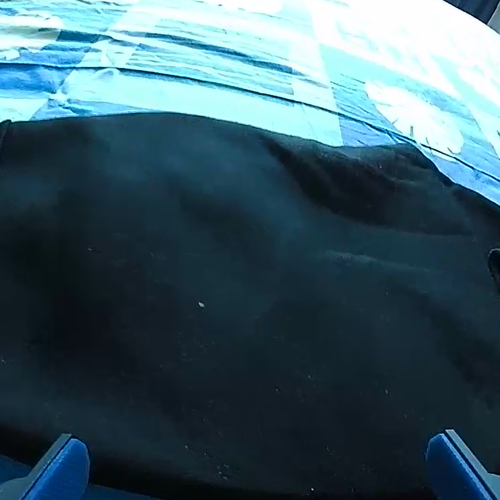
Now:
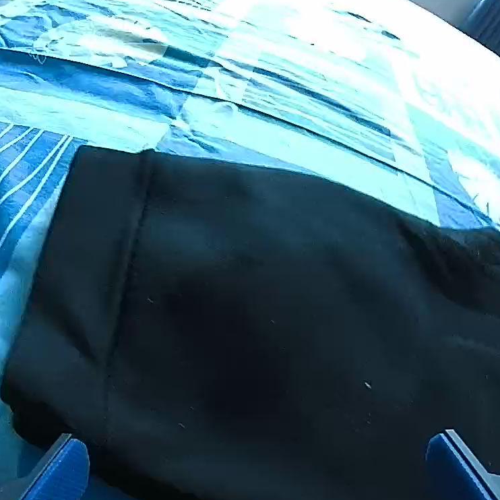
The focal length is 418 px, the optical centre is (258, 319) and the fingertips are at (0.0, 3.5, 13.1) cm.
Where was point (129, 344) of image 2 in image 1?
out of view
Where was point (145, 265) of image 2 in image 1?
out of view
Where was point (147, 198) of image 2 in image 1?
out of view
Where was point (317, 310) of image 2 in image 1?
[147, 236]
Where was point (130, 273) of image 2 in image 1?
out of view
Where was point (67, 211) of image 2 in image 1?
out of view
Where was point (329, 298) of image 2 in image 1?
[163, 222]
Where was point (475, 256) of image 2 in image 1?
[375, 171]
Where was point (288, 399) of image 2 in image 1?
[107, 328]
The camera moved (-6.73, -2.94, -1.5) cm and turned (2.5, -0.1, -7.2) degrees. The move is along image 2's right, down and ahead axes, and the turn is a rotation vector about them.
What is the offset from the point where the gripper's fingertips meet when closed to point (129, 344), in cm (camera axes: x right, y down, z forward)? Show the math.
Match in image 1: out of view, so can't triangulate
Depth ≈ 15.2 cm
Right of the camera = (x − centre x) × depth ÷ focal length = (129 − 258) × 15.2 ÷ 418 = -4.7 cm
Down from the camera = (y − centre y) × depth ÷ focal length = (344 − 319) × 15.2 ÷ 418 = 0.9 cm
Offset = (right, down, depth) − fingertips = (-4.7, 0.9, 15.2) − (0.0, 3.5, 13.1) = (-4.7, -2.6, 2.1) cm
Between the fingers? no
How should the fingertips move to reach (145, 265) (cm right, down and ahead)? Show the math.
Match in image 1: out of view, so can't triangulate
Depth ≈ 16.9 cm
Right of the camera ≈ -4.7 cm
Down from the camera ≈ -2.3 cm
Offset = (right, down, depth) − fingertips = (-4.7, -2.3, 16.9) − (0.0, 3.5, 13.1) = (-4.7, -5.8, 3.8) cm
Between the fingers? no
